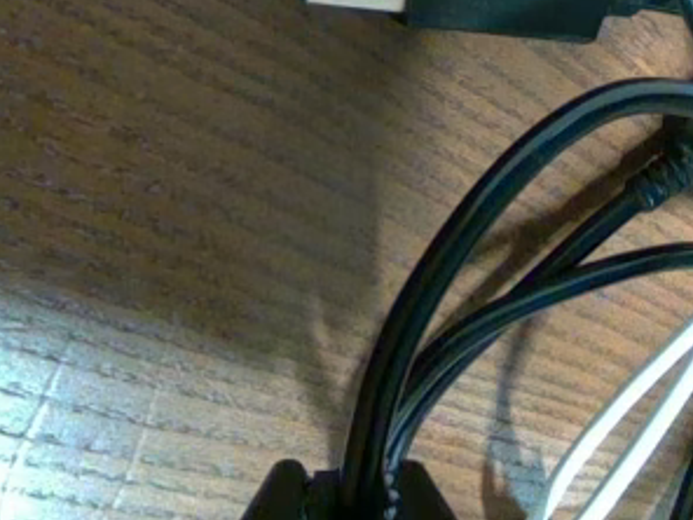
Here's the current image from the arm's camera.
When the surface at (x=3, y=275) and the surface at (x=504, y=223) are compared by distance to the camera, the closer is the surface at (x=3, y=275).
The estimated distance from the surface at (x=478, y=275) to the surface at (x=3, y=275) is 2.7 in.
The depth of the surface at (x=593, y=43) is 4.4 in.
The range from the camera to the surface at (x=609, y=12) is 4.2 in.
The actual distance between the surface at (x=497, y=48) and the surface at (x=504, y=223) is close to 1.1 in.
